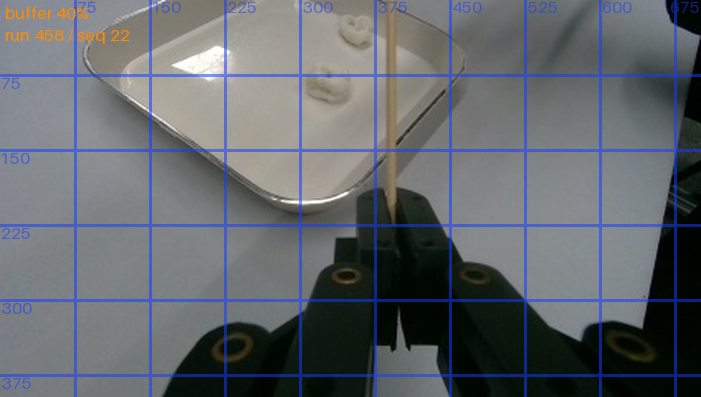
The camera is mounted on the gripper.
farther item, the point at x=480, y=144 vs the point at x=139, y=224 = the point at x=480, y=144
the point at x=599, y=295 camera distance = 14.7 cm
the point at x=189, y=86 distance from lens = 18.2 cm
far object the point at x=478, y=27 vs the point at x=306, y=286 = the point at x=478, y=27
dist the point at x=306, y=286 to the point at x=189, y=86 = 12.1 cm
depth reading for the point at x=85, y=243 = 13.2 cm
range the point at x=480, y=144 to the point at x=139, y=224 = 16.3 cm
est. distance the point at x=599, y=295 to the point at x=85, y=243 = 20.3 cm
